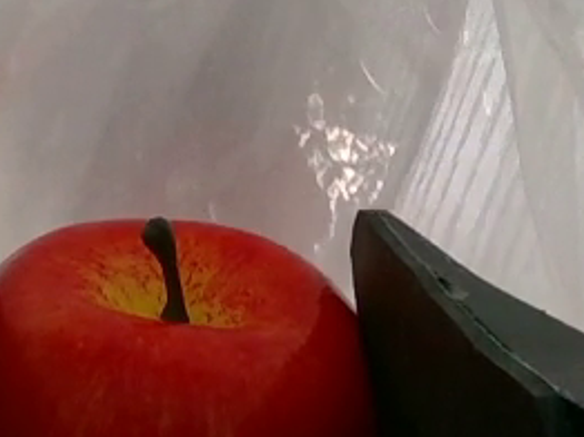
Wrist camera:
Along the camera's viewing axis, pixel <417, 21> is 20 centimetres out.
The photo places pixel <45, 304> at a depth of 13 centimetres.
The vector from pixel <335, 371> to pixel <65, 250> has a length of 5 centimetres.
From the viewpoint of this photo, pixel <119, 195> is 20 centimetres away.
The distance from the camera to pixel <498, 94> is 20 centimetres.
Of pixel <335, 371> and pixel <161, 36>, the camera is farther from pixel <161, 36>.
The distance between the lens and pixel <65, 250> is 15 centimetres.
